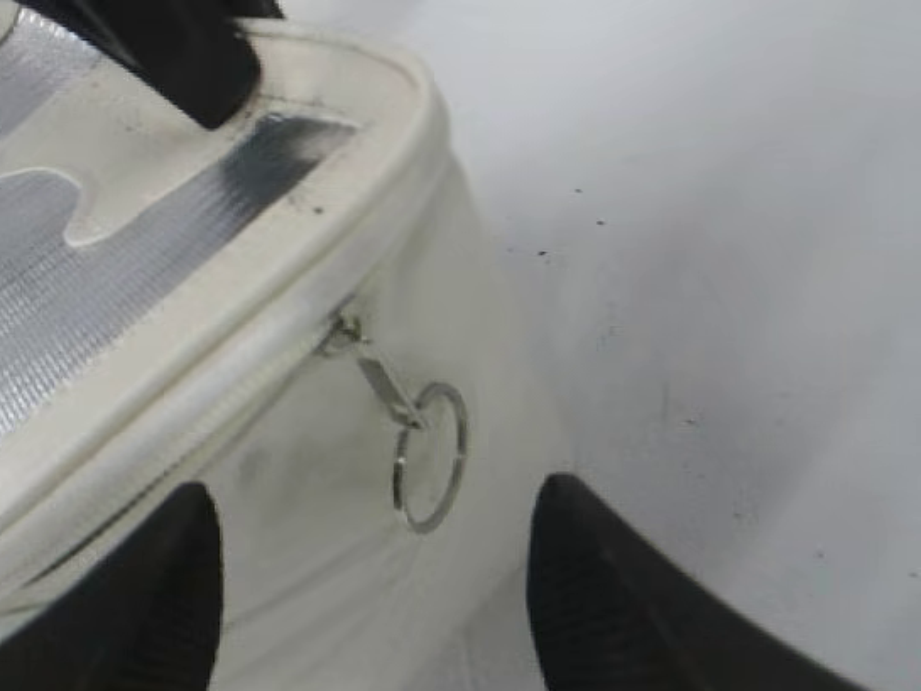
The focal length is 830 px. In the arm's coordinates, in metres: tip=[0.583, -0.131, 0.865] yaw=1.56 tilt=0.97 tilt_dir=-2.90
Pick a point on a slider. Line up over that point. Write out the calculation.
Slider: pixel (340, 331)
Going straight down, the gripper lands at: (521, 671)
Error right in the picture ≈ -0.008 m
Error up in the picture ≈ 0.045 m
Picture right, in the arm's axes = (cos(yaw), sin(yaw)) = (cos(1.56), sin(1.56)) = (0.011, 1.000)
Picture up, in the arm's axes = (-sin(yaw), cos(yaw)) = (-1.000, 0.011)
Move = error right * picture right + error up * picture up = -0.008 * (0.011, 1.000) + 0.045 * (-1.000, 0.011) = (-0.045, -0.008) m
Goal = tip + move = (0.583, -0.131) + (-0.045, -0.008) = (0.538, -0.139) m
Length of the move = sqrt((-0.045)^2 + (-0.008)^2) = 0.046 m
Lined up before moving (within 0.02 m)? 0.046 >= 0.02, so no
